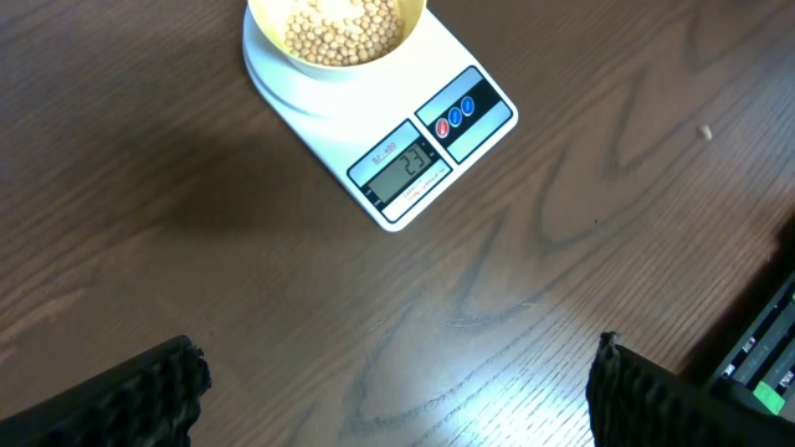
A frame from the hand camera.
For alignment with the bowl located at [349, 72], what lateral step should the arm take?
It's 3.3 centimetres left.

How much more forward travel do the fingers need to be level with the bowl?
Approximately 21.4 centimetres.

In the camera on the hand, the bowl is how much up or down from the gripper center line?
Move 4.4 centimetres up.

How far must the fingertips go to be at the scale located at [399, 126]?
Roughly 25.2 centimetres.

